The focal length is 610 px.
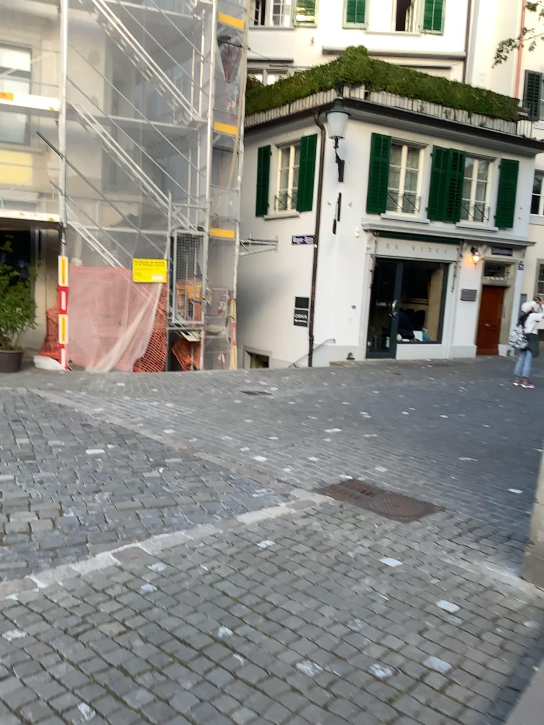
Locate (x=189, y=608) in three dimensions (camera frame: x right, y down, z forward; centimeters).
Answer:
(-40, 124, 296)

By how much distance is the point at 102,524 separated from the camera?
3.97 meters

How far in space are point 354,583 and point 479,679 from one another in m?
0.93

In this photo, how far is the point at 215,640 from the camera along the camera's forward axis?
2.70 meters

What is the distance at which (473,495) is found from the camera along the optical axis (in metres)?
4.78

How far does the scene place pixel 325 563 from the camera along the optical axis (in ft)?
11.7

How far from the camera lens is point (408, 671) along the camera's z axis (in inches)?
98.7

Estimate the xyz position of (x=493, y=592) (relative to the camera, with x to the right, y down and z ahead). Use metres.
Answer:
(1.20, 1.28, 3.28)

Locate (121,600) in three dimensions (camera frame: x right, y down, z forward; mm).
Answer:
(-740, 1222, 3010)

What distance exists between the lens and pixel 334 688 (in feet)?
7.78

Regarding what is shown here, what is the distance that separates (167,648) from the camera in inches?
103

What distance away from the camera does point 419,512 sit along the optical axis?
4.43 meters

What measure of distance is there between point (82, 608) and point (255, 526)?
4.70 feet

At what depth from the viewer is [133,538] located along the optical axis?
3.79 metres
